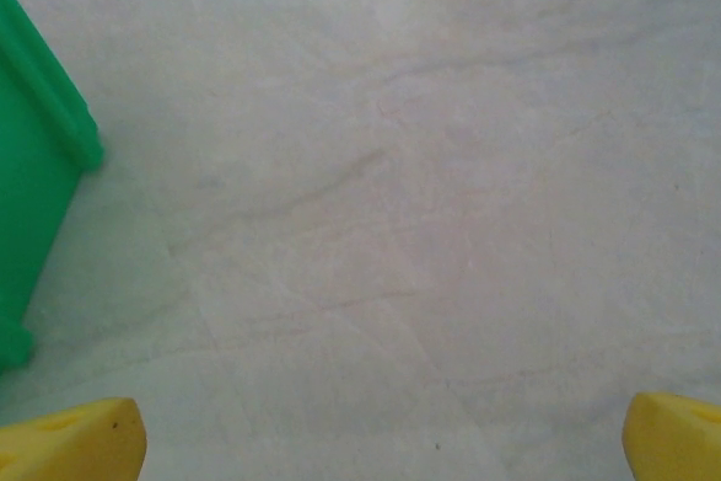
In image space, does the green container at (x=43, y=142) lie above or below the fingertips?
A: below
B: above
B
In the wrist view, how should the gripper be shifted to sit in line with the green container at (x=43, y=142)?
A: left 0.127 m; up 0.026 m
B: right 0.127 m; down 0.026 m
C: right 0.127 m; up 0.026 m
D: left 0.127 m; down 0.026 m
A
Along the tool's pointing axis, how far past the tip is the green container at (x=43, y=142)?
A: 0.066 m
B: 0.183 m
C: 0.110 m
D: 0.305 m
C
